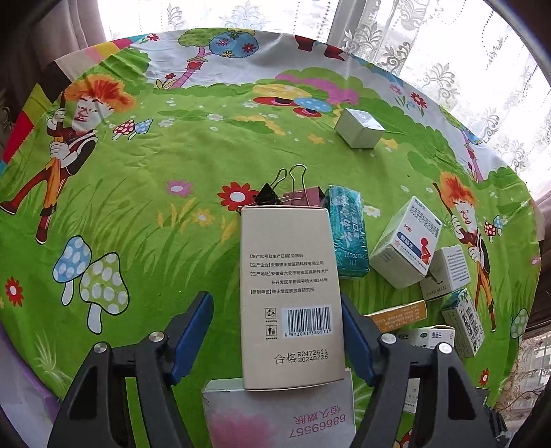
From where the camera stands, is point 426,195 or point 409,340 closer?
point 409,340

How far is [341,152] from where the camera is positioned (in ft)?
0.731

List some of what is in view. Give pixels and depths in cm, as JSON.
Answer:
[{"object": "beige box", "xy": [291, 297], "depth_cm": 9.6}]

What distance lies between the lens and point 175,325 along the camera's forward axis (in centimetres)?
7.9

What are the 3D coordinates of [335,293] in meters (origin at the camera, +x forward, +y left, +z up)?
(0.099, -0.031, -0.027)

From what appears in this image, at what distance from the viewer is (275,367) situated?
0.082 m

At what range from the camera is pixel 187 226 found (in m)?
0.161

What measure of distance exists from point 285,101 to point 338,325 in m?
0.288

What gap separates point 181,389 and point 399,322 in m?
0.160

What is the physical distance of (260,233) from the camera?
108 millimetres

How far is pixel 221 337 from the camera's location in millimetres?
132

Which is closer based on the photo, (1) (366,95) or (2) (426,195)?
(2) (426,195)

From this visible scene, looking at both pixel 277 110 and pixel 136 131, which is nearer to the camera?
pixel 136 131

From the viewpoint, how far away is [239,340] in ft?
0.437

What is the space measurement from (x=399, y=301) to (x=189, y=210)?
0.199 metres

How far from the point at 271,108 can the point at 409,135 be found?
0.767 ft

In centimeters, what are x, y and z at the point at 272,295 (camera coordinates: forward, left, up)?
(9.6, 0.0, -2.7)

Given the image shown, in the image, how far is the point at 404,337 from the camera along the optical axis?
0.435 ft
